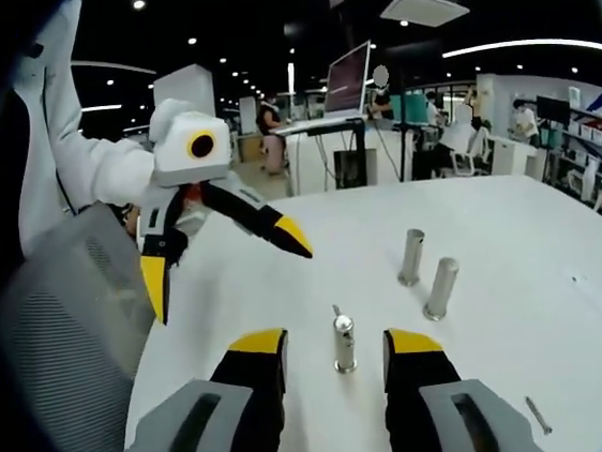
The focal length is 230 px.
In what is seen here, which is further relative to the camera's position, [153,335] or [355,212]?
[355,212]

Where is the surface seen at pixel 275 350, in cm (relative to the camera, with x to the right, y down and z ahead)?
(-1.2, 5.4, 8.8)

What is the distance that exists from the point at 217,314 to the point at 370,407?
0.188 meters

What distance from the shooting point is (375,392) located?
13.5 cm

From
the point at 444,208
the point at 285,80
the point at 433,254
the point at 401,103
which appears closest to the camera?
the point at 433,254

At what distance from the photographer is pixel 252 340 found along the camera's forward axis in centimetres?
9.5

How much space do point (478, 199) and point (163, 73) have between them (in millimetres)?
5225

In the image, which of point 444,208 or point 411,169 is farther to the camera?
point 411,169

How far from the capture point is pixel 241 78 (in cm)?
443.6

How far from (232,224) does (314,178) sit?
4.202ft

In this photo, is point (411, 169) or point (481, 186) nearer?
point (481, 186)

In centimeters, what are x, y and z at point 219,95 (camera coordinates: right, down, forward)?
(-199.1, -303.2, 445.3)

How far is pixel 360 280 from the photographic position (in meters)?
0.260

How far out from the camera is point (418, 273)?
0.818 ft

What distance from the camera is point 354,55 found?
562 mm

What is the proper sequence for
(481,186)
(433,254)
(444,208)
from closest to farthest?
(433,254) → (444,208) → (481,186)

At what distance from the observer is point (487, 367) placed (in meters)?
0.115

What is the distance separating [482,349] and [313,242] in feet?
0.907

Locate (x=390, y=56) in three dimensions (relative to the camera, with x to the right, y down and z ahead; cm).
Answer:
(71.0, -145.5, 141.4)

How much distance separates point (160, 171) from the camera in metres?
0.175

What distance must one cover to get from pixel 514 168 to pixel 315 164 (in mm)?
2759

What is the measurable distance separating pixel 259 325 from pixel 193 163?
173mm

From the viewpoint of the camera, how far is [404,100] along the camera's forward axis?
1.400 m
